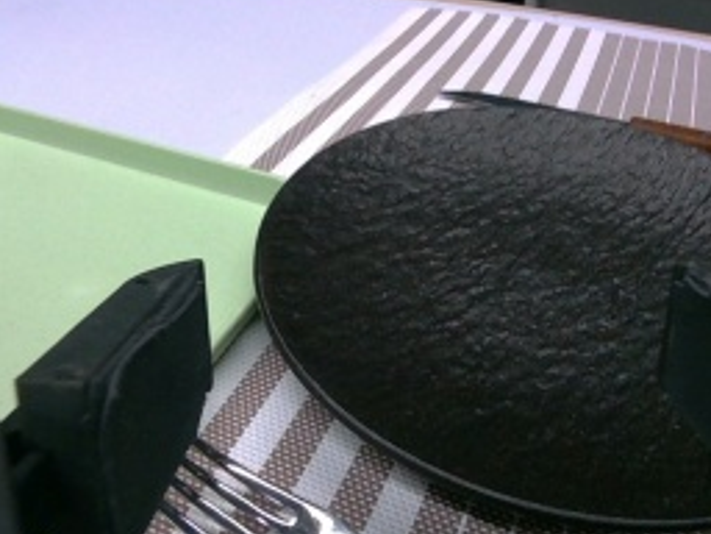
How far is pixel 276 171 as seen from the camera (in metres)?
0.291

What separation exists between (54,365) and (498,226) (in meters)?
0.201

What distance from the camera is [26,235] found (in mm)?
250

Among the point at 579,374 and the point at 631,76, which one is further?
the point at 631,76

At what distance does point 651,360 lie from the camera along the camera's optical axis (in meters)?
0.186

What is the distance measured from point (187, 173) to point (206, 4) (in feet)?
0.871

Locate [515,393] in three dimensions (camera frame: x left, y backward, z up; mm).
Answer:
(-47, -175, -37)

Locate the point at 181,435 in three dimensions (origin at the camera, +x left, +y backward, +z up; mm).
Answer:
(22, -80, -22)

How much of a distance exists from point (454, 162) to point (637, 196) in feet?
0.260

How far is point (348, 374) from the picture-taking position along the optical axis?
172 millimetres

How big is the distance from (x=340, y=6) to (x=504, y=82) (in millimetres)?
176

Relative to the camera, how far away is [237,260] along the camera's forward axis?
23.5 cm

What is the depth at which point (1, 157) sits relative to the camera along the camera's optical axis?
0.296 meters

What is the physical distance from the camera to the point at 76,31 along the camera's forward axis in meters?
0.433

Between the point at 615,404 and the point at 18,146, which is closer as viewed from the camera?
the point at 615,404

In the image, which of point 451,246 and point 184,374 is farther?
point 451,246

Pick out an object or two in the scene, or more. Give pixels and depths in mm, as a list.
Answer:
- plate (545, 298): 211 mm

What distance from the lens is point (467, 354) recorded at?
0.187 m
